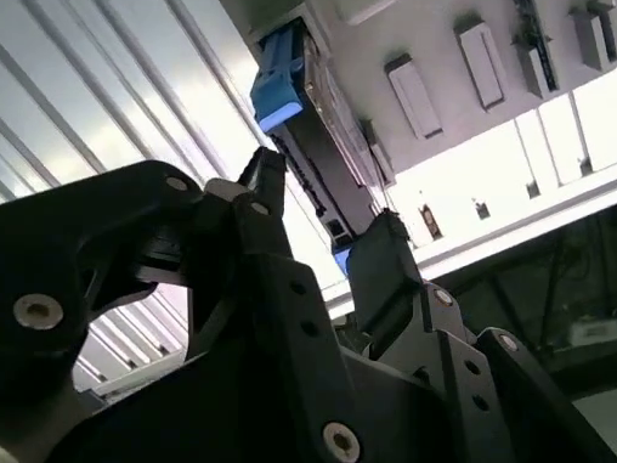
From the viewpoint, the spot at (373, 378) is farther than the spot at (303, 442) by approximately 25 millimetres.
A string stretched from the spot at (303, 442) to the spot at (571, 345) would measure 1826 millimetres.
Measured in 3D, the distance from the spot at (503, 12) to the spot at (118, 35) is 245 millimetres.
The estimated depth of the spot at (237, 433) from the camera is 67 millimetres.
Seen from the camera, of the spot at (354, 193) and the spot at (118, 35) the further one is the spot at (118, 35).
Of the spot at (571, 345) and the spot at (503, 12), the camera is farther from the spot at (571, 345).
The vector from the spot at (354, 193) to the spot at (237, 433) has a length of 141 millimetres.
